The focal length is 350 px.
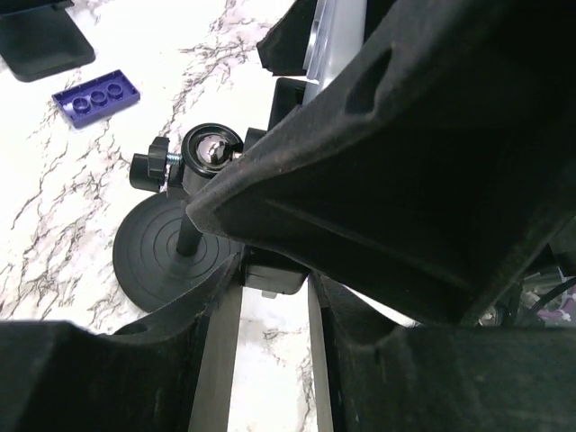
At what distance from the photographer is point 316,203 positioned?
0.08 m

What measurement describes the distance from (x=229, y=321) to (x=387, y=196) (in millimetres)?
67

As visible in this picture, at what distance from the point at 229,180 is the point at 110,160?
0.27m

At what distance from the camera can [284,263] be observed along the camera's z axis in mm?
122

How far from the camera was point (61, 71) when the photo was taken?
31.9cm

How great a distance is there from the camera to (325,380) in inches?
2.78

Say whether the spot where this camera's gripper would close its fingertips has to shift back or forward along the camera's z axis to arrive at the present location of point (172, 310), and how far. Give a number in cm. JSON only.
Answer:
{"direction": "back", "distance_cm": 6.1}

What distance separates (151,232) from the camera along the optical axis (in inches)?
11.34

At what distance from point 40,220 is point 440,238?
30.7cm

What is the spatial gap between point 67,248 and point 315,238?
10.14 inches

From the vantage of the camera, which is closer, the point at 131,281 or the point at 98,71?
the point at 131,281

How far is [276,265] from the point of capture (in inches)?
4.82

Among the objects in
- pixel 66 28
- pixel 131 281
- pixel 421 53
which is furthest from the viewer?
pixel 66 28

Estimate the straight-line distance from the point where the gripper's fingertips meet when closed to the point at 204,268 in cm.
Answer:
15.9

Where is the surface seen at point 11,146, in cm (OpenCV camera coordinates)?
(-22.9, -6.1, 28.6)

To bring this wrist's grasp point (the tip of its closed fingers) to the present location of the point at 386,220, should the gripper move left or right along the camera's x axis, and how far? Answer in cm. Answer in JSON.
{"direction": "right", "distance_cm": 2.6}

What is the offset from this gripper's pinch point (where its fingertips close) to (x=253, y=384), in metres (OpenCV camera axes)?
(-0.024, 0.116, 0.138)

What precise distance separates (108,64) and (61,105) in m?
0.07

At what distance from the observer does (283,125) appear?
68 mm

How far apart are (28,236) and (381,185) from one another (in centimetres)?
29.8

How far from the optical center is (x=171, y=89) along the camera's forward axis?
0.35m

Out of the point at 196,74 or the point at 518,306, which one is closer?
the point at 196,74

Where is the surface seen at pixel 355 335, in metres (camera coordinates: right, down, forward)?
(0.013, 0.023, 0.070)

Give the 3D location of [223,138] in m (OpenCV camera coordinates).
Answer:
(-0.029, -0.035, 0.151)

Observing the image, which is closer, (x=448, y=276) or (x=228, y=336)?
(x=448, y=276)

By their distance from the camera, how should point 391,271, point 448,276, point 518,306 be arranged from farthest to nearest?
point 518,306, point 391,271, point 448,276

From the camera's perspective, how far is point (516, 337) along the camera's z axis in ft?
0.11
